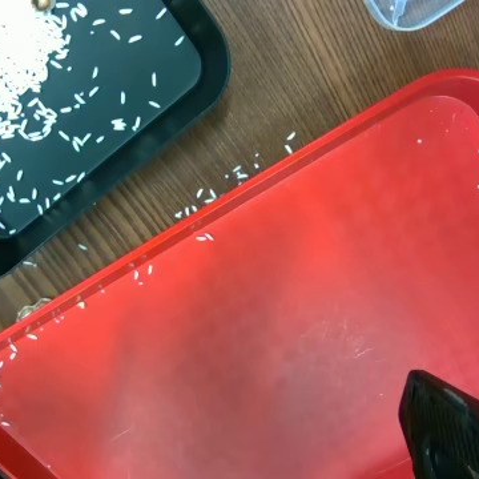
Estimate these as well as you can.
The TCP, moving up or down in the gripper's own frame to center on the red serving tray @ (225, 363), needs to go 14 centimeters down.
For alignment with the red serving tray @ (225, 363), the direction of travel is right.
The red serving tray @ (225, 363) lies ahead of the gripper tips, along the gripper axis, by 17 centimeters.
